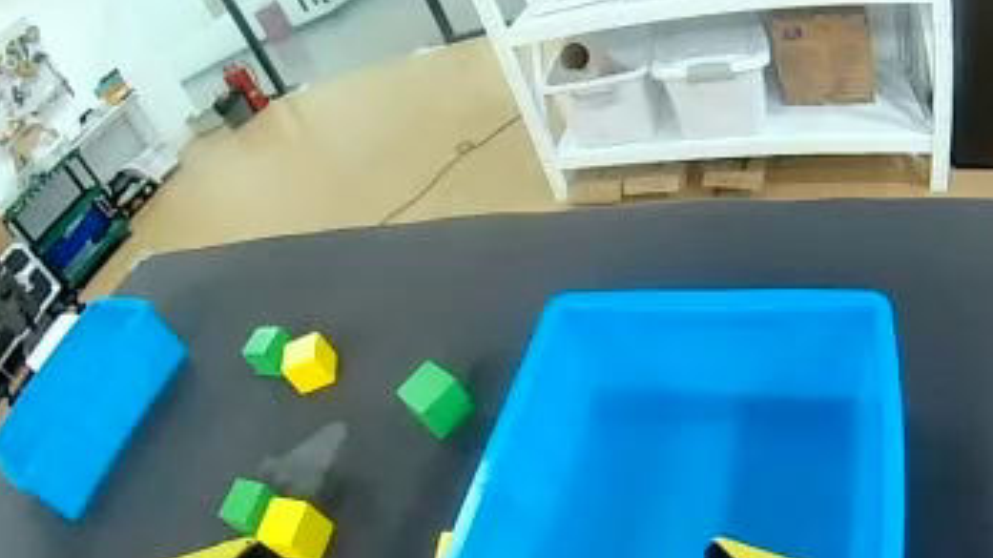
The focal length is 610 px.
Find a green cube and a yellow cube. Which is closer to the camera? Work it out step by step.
Green cube: at (433, 393), depth ≈ 36.1 cm
Yellow cube: at (293, 530), depth ≈ 32.5 cm
Comparison: 32.5 < 36.1
Closer: yellow cube
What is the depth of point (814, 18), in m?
1.213
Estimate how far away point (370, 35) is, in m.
3.472
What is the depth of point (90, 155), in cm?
390.0
